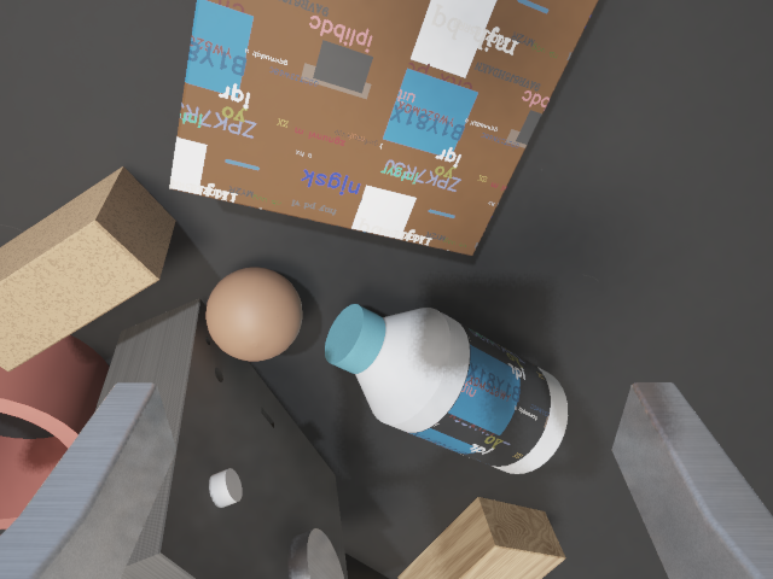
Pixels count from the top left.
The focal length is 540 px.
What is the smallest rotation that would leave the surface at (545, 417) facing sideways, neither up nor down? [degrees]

47

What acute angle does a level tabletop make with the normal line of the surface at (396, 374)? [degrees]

53

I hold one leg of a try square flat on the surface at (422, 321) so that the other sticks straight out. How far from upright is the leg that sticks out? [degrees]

85

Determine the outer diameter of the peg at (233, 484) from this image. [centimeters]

1.3

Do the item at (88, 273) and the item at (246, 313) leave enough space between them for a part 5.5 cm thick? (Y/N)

N

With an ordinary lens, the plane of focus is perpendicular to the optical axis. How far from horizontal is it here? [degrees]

37

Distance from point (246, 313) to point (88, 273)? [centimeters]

6.0

